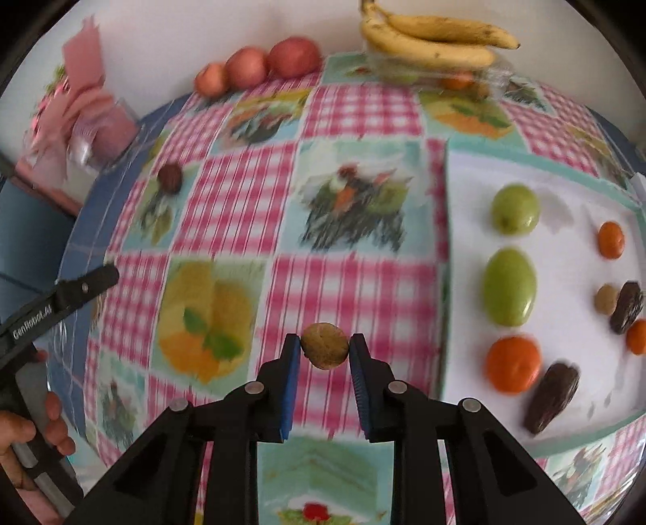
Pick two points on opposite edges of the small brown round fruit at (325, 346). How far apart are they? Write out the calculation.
Actual size ≈ 2.3 cm
Opposite edges: (325, 322), (325, 370)
Apparent size = 370 − 322 = 48 px
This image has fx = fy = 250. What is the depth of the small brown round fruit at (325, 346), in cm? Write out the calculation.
Distance from the camera = focal length × actual size / apparent size = 250 × 2.3 / 48 = 12.0 cm
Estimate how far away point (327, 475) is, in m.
0.129
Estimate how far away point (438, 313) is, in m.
0.148
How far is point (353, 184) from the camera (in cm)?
19.1
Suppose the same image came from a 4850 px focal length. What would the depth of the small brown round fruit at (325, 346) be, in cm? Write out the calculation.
Distance from the camera = focal length × actual size / apparent size = 4850 × 2.3 / 48 = 232.4 cm
